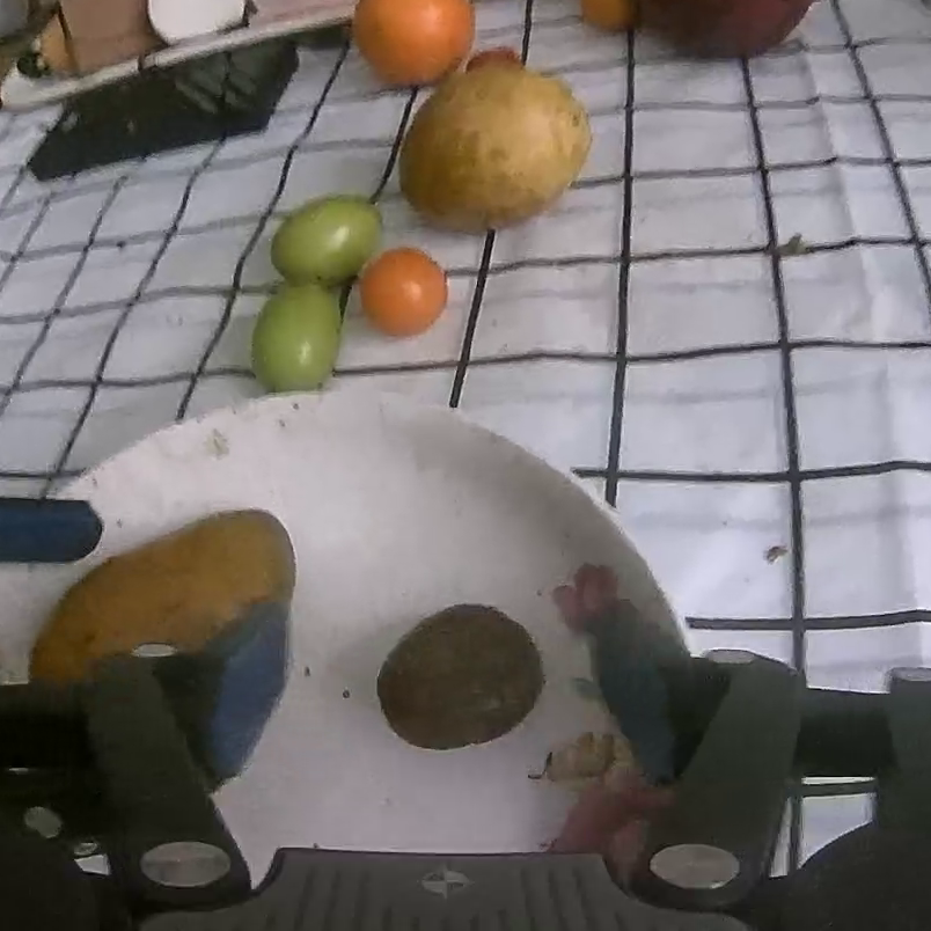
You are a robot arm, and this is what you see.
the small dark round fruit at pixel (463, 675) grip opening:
35 millimeters.
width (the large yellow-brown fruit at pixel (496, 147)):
60 millimeters.
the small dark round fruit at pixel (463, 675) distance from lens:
170 millimeters.
